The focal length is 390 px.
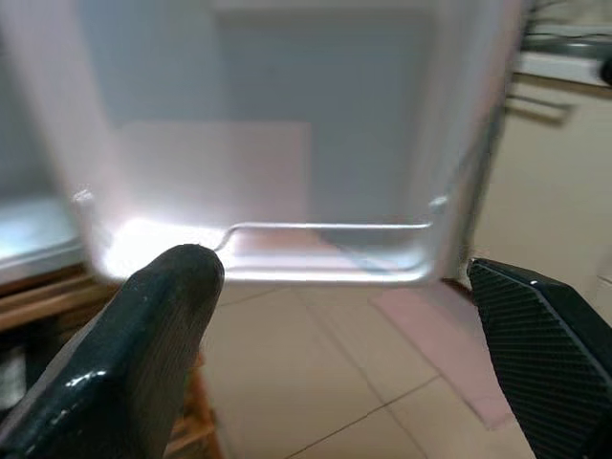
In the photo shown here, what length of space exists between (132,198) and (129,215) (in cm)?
1.8

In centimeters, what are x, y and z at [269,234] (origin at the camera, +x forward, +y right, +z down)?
(37.8, -4.0, 0.4)

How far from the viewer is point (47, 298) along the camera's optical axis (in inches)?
16.56

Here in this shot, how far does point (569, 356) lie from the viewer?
0.216 ft

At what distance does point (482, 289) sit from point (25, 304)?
0.479 meters

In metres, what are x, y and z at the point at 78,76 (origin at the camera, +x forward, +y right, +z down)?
(0.296, -0.179, -0.119)

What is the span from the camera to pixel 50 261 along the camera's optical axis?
0.434m

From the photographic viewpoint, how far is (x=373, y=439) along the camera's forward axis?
34.07 inches

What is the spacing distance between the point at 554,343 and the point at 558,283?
0.014 m

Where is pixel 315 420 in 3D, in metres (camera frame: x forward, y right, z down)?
(0.902, 0.011, 0.444)

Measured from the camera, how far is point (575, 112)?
2.781 ft

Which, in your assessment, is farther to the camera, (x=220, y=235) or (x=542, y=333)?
(x=220, y=235)

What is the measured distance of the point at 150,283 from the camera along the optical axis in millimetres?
70

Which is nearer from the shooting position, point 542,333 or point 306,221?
point 542,333

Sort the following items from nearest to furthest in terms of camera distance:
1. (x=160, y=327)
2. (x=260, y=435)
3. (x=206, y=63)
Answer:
(x=160, y=327) → (x=206, y=63) → (x=260, y=435)

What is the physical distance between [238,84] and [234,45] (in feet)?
0.098

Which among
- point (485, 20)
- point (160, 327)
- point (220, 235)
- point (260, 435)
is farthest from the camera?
point (260, 435)

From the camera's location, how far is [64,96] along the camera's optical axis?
0.288 metres

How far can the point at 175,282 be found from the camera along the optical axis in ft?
0.239

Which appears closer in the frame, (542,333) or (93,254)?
(542,333)

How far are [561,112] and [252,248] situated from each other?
2.768 ft

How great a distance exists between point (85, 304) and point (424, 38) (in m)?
0.442

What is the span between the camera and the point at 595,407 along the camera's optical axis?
0.061m
